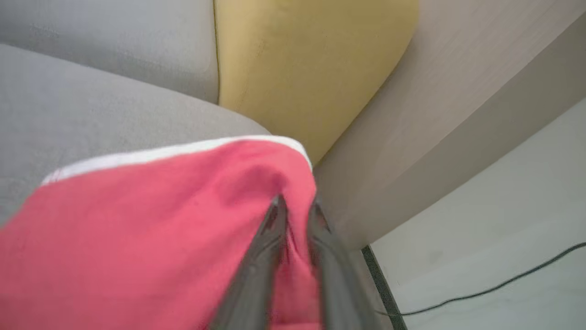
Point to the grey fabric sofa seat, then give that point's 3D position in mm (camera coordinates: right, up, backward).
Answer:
(69, 101), at (-248, 91, -239)

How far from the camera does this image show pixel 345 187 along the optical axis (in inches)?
23.33

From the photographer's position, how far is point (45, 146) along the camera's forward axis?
19.4 centimetres

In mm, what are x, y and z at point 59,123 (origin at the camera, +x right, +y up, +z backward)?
(-234, 60, -216)

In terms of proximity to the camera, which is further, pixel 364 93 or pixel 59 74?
pixel 364 93

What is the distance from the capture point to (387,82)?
0.506 metres

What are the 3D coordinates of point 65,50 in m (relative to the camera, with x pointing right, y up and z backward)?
(-0.374, 0.218, -0.348)

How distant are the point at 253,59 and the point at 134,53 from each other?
0.218 meters

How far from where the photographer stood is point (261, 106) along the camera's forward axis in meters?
0.465

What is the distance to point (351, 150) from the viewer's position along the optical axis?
58.4 centimetres

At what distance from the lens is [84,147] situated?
0.214 m

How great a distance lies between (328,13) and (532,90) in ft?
1.128

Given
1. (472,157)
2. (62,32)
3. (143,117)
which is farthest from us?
(472,157)

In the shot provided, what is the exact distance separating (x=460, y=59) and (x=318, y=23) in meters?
0.257

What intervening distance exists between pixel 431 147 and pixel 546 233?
12.41 inches

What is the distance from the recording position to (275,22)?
377 millimetres

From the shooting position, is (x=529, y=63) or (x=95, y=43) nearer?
(x=529, y=63)

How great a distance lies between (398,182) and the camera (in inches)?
19.00
